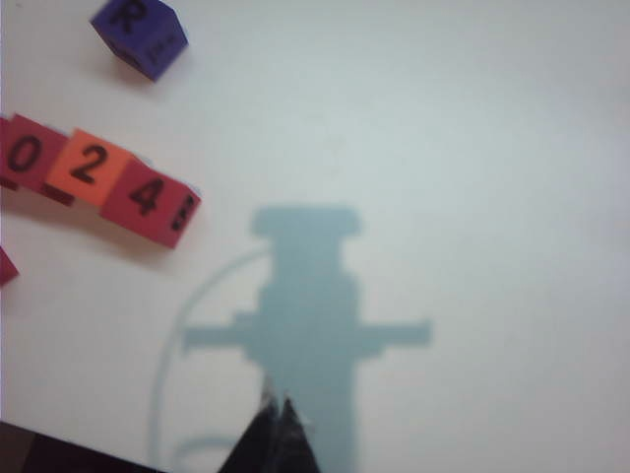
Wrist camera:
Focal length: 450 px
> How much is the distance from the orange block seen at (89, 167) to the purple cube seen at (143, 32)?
0.121 metres
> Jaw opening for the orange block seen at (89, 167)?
0.049 metres
